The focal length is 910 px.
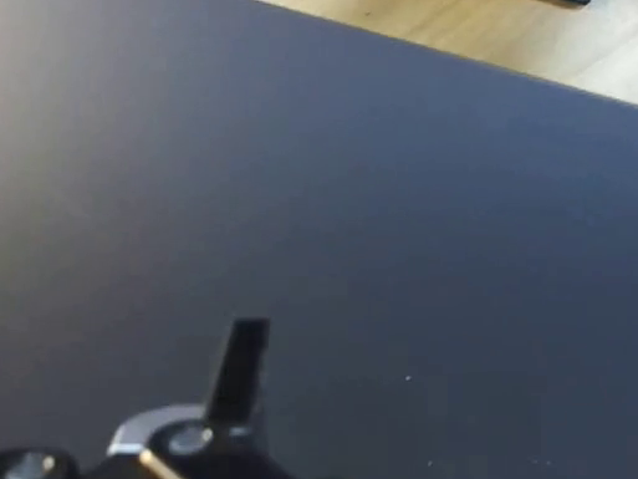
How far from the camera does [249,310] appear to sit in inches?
24.07

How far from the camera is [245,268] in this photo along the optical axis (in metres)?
0.611

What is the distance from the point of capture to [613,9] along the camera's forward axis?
139.2cm

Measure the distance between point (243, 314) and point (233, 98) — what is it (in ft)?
0.471

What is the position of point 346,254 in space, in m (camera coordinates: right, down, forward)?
(0.018, 0.010, 0.602)

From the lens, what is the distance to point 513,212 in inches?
23.20

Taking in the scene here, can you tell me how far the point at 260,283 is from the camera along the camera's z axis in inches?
24.02

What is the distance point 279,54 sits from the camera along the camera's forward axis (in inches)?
23.83

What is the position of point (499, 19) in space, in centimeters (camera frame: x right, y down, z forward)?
(28.1, -34.3, 141.7)

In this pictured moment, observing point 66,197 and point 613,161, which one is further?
point 66,197

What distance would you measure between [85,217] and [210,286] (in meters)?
0.098

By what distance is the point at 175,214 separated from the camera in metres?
0.616

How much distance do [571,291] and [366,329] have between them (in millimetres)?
136

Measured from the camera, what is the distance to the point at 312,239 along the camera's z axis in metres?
0.605

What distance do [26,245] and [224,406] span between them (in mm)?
534

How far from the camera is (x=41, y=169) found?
62.5cm

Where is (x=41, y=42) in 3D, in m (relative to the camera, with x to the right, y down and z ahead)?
(-0.186, -0.132, 0.622)

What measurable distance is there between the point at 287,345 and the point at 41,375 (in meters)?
0.171

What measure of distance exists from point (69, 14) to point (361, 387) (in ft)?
1.038
